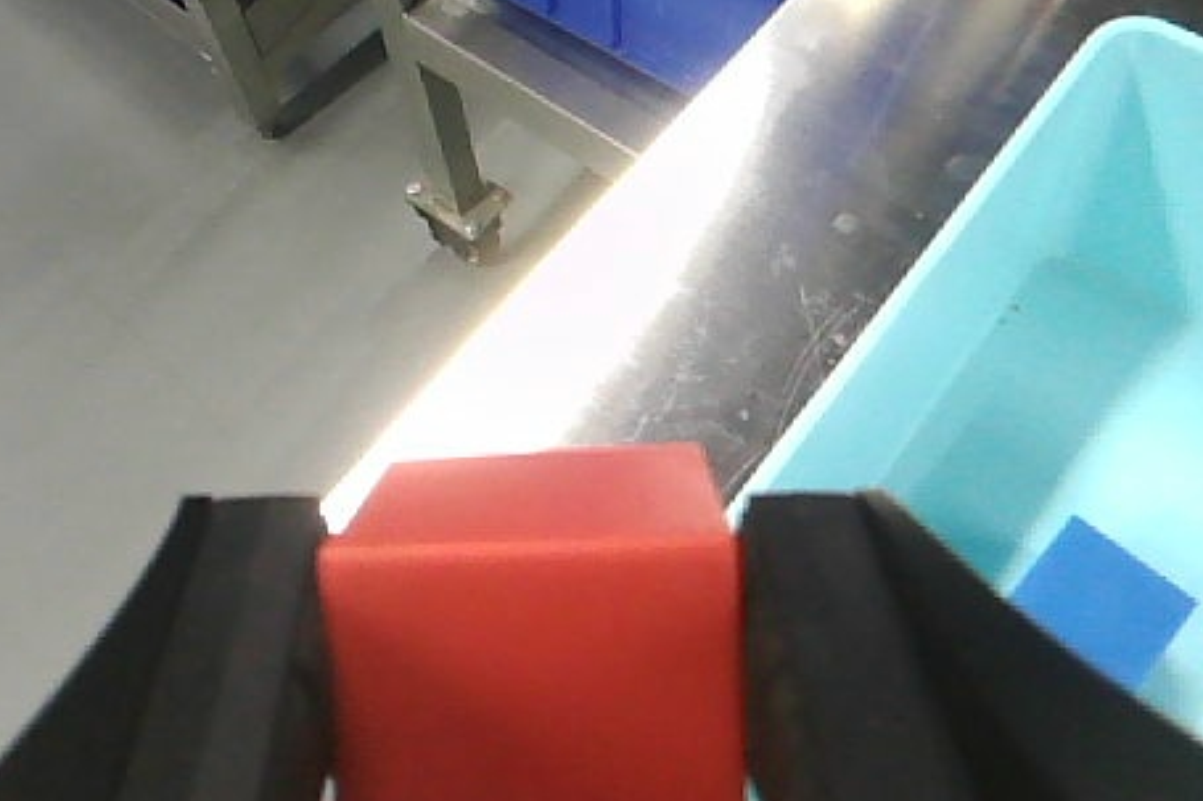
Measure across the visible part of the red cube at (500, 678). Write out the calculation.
Physical span ≈ 3.2 cm
Endpoints: (333, 682), (738, 674)
Span in the image = √((738 − 333)² + (682 − 674)²) = 405 px
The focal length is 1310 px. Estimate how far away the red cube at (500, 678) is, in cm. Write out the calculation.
Distance = focal length × physical span ÷ span in the image = 1310 × 3.2 ÷ 405 = 10.4 cm
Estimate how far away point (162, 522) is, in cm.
125.2
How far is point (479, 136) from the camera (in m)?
1.493
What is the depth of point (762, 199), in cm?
45.0
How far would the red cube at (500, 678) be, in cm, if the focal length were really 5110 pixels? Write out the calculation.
Distance = focal length × physical span ÷ span in the image = 5110 × 3.2 ÷ 405 = 40.4 cm
